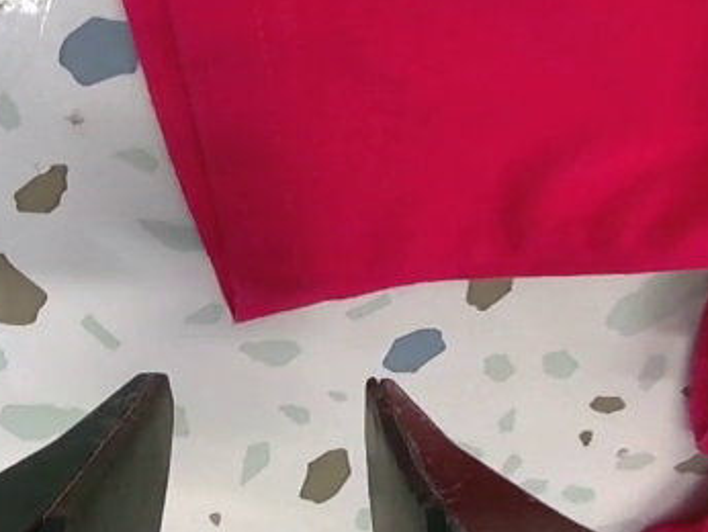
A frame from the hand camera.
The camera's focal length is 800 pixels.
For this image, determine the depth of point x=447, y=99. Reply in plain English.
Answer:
That's 15.9 centimetres.
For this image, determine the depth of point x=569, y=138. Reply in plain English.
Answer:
It's about 16.8 centimetres away.
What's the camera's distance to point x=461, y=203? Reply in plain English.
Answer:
Around 17.1 centimetres.
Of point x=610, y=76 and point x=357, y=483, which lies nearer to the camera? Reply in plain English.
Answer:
It looks like point x=610, y=76 is nearer.
